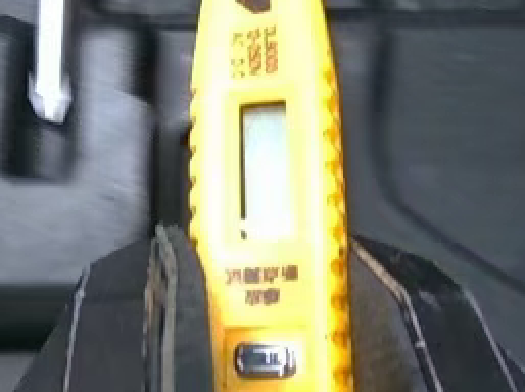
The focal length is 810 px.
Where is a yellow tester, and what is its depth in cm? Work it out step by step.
Position in the image: (262, 90)
Edges: (189, 174), (344, 165)
Size in the image = √((344 − 189)² + (174 − 165)²) = 155 px
True size ≈ 1.8 cm
Depth = focal length × true size / size in the image = 810 × 1.8 / 155 = 9.4 cm
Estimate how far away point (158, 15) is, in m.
0.128
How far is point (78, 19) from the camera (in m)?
0.124
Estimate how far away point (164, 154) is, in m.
0.121
